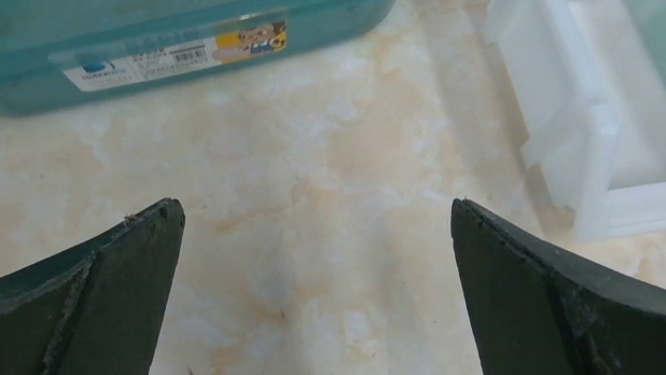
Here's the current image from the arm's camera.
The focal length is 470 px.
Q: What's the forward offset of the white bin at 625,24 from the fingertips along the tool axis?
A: That'd be 19.2 cm.
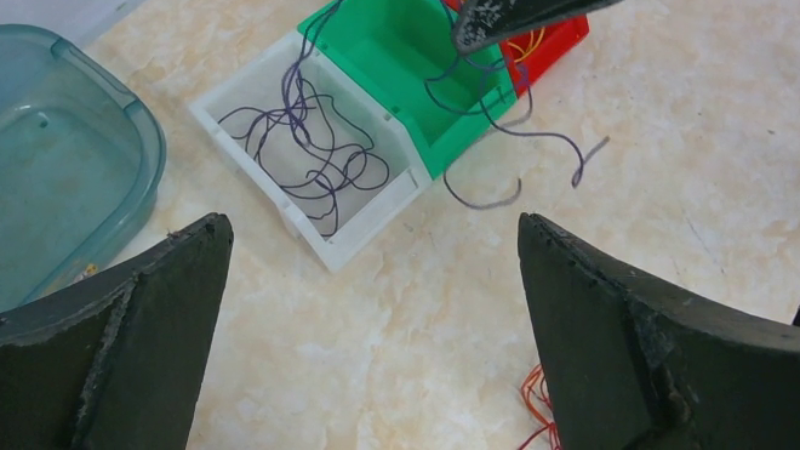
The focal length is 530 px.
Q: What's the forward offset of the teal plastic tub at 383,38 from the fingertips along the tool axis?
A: That'd be 38.3 cm.
